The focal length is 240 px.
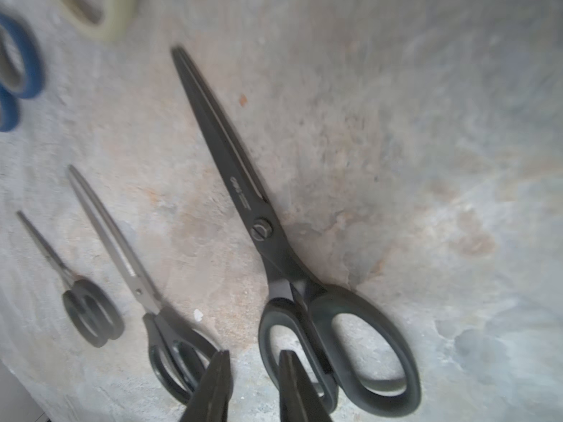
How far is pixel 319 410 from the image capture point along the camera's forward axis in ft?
0.207

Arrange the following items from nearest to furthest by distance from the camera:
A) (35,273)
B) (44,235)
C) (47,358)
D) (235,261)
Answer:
(235,261) < (44,235) < (35,273) < (47,358)

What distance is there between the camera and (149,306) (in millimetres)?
170

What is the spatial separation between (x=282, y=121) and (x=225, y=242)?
6.5 centimetres

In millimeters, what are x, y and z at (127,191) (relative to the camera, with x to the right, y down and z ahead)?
(-92, -11, 136)

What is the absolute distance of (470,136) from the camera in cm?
8.4

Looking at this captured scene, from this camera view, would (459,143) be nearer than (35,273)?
Yes

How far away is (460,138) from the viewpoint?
0.085 metres

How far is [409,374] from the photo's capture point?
116 millimetres

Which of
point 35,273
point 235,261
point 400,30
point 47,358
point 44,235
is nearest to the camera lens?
point 400,30

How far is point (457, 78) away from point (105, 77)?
0.145 metres

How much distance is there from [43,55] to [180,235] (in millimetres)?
117

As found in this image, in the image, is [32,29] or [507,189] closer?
[507,189]

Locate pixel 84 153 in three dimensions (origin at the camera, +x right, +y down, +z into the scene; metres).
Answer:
(-0.120, -0.032, 0.136)

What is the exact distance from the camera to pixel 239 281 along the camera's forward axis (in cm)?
13.4

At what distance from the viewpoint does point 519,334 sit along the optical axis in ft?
0.330

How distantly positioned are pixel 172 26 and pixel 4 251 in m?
0.292

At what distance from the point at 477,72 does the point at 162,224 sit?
14.7 centimetres

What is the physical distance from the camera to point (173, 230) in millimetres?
136

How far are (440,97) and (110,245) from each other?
0.195m

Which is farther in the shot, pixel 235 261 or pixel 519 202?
pixel 235 261

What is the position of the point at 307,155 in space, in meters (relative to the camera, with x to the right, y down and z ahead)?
(0.010, -0.021, 0.100)

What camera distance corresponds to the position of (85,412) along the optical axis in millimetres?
311
